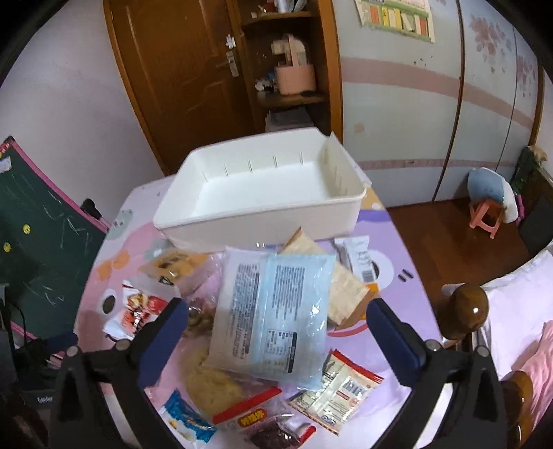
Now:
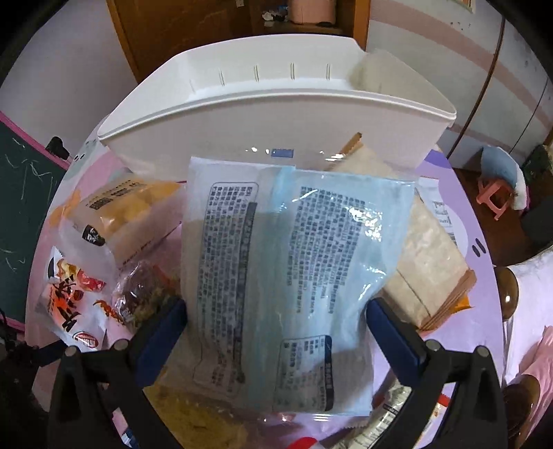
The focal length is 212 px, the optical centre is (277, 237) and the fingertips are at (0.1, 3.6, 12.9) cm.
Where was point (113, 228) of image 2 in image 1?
[177, 278]
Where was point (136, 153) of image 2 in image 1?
[180, 237]
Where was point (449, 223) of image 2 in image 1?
[370, 264]
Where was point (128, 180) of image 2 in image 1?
[175, 251]
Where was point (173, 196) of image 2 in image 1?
[205, 262]
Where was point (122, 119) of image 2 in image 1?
[169, 216]
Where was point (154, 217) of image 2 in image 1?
[196, 273]
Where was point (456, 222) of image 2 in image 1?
[382, 261]
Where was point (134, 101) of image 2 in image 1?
[172, 200]
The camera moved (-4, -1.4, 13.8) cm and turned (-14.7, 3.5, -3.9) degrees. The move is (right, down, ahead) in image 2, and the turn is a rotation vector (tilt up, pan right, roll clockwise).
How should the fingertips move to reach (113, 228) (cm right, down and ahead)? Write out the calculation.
Match in image 1: (177, 278)
Lens distortion: too large to triangulate
Depth ~ 10.6 cm
Right of the camera ~ -10.5 cm
Down from the camera ~ -0.6 cm
From the fingertips = (right, down, depth) - fingertips = (-10.5, -0.6, 10.6) - (0.1, 3.6, 12.9) = (-10.6, -4.2, -2.3) cm
Between the fingers? no
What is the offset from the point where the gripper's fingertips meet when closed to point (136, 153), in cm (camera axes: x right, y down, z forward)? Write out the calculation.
Match in image 1: (180, 237)
Lens distortion: too large to triangulate
Depth ~ 14.4 cm
Right of the camera ~ -12.3 cm
Down from the camera ~ -7.4 cm
From the fingertips = (right, down, depth) - fingertips = (-12.3, -7.4, 14.4) - (0.1, 3.6, 12.9) = (-12.4, -11.0, 1.5) cm
Between the fingers? no
